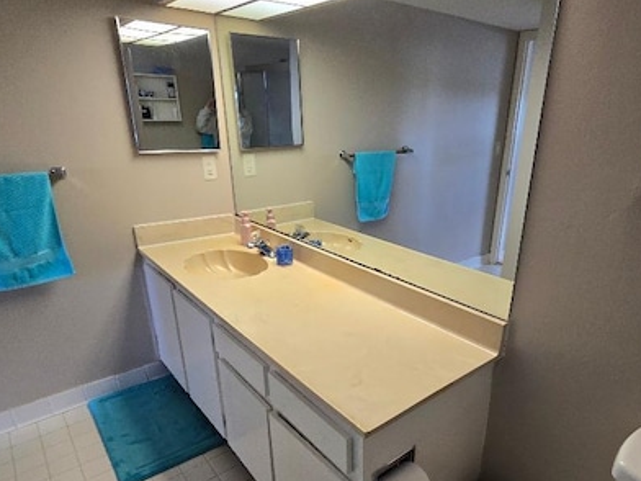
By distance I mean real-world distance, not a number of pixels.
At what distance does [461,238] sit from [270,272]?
95 centimetres

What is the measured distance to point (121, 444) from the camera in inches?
83.2

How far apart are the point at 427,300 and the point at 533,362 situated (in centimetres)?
42

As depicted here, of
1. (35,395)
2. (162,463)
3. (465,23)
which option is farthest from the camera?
(35,395)

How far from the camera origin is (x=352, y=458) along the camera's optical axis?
1.02 metres

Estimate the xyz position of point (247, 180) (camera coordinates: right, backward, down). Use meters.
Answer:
(-0.39, -2.55, -0.31)

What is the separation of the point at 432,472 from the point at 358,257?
3.08ft

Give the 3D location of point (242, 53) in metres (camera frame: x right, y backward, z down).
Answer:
(-0.37, -2.37, -0.92)

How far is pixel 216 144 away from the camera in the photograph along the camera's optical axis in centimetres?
252

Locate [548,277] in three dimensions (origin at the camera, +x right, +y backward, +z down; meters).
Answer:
(0.65, -1.11, 0.11)

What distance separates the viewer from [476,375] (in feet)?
3.98

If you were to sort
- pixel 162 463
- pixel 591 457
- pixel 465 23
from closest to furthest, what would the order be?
pixel 591 457
pixel 465 23
pixel 162 463

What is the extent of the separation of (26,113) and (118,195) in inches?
18.5

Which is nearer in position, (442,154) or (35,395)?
(442,154)

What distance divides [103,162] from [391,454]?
6.53 feet

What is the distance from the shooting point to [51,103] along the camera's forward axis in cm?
215

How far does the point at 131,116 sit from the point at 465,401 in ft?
6.77

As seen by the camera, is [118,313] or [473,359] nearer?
[473,359]

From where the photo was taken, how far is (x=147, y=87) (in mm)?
2334

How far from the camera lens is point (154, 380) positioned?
8.62 feet

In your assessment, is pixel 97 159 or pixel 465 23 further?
pixel 97 159

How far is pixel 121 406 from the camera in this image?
7.85ft

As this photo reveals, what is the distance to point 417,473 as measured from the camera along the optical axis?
3.43 ft
